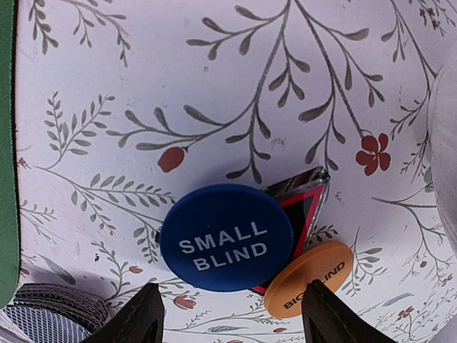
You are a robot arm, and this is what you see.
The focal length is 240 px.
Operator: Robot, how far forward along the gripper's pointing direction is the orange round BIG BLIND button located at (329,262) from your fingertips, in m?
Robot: 0.008m
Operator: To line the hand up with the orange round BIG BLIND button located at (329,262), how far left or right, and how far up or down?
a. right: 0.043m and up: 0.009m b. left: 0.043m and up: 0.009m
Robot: a
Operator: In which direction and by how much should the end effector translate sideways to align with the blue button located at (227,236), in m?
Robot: left: 0.002m
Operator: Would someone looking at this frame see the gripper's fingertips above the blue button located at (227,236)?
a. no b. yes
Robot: a
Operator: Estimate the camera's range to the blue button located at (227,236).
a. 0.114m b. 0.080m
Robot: b
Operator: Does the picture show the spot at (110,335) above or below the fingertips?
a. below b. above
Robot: a
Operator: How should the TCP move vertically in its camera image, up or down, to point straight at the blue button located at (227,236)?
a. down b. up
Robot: b
